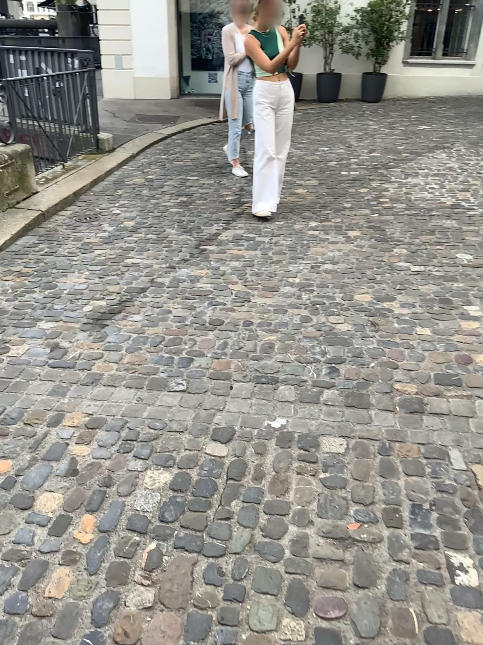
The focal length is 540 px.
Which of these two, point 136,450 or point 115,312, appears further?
point 115,312

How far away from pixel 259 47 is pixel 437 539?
13.6 ft

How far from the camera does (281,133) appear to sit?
4656 mm

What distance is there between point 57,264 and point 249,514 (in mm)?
2736

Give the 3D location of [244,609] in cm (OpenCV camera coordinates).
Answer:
(1, 84, 153)

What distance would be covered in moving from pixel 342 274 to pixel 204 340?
3.98 feet

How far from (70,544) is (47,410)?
0.79m

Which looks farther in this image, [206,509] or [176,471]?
[176,471]

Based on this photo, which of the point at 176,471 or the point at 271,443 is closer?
the point at 176,471

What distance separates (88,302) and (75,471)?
1.53 meters

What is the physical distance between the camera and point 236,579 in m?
1.62

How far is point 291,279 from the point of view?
3.59 m

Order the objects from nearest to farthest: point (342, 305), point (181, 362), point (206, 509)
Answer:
point (206, 509) < point (181, 362) < point (342, 305)

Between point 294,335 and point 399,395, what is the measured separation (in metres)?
0.70

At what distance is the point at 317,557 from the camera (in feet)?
5.57

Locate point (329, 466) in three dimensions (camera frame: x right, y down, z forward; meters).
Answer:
(0.34, 0.58, 2.06)

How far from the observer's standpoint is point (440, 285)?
344cm

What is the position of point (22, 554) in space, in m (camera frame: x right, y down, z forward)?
(-0.70, 0.76, 1.71)

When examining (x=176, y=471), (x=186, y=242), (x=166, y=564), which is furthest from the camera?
(x=186, y=242)

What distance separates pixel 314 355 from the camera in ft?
9.06

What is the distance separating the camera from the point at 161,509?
189 centimetres

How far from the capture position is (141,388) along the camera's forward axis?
2553 mm

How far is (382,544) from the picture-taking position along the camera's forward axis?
1.73 m
